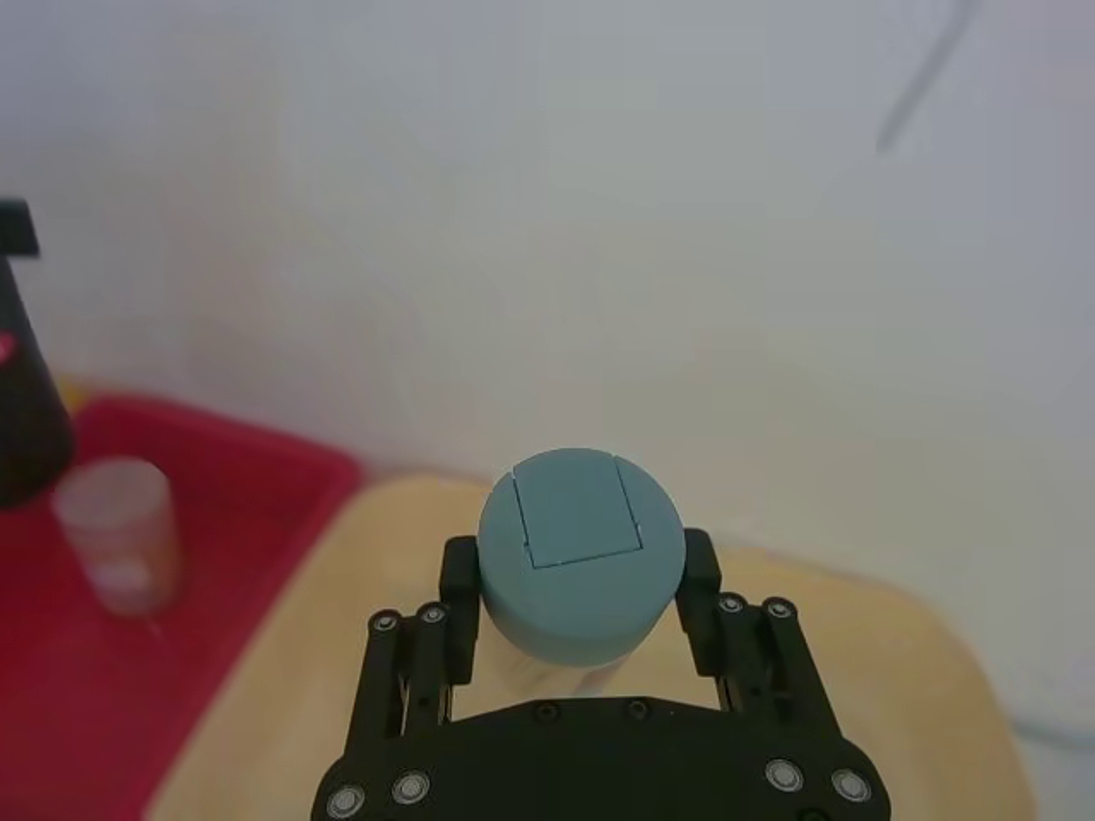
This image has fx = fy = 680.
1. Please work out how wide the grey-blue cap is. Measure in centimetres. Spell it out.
Five centimetres.
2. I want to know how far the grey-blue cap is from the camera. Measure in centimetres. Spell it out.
Sixteen centimetres.
